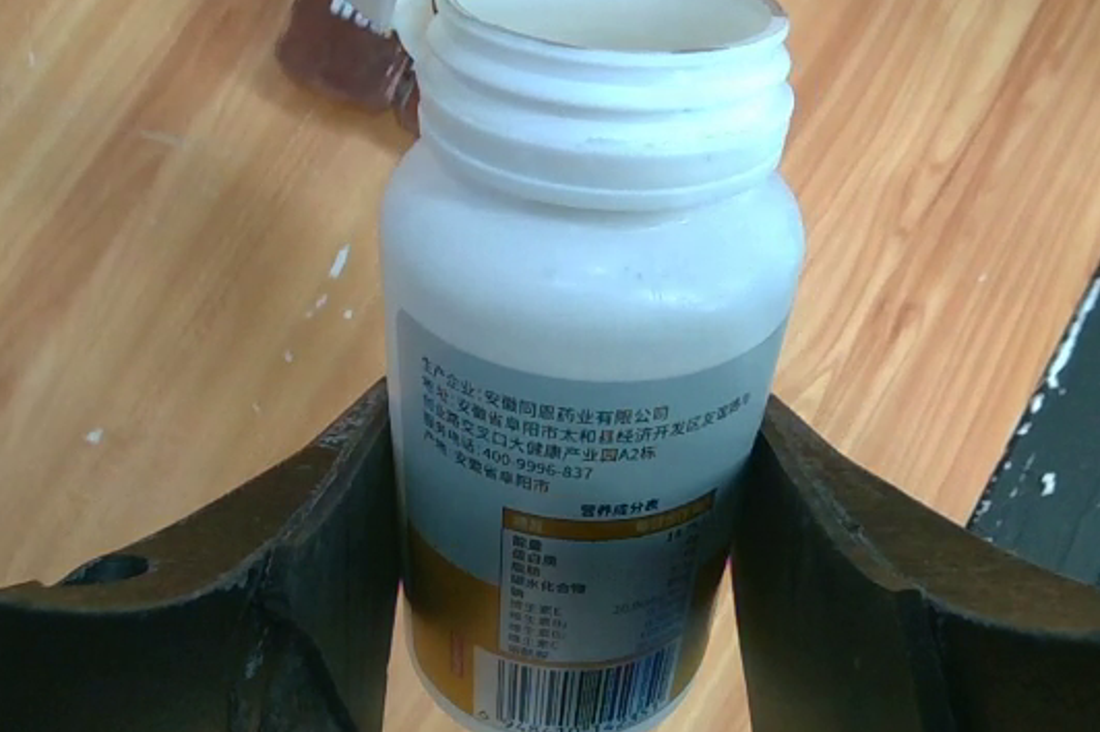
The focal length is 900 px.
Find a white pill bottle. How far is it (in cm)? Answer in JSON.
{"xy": [594, 230], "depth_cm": 8.5}
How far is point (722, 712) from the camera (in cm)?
26.4
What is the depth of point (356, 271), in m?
0.229
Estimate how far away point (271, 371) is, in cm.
22.3
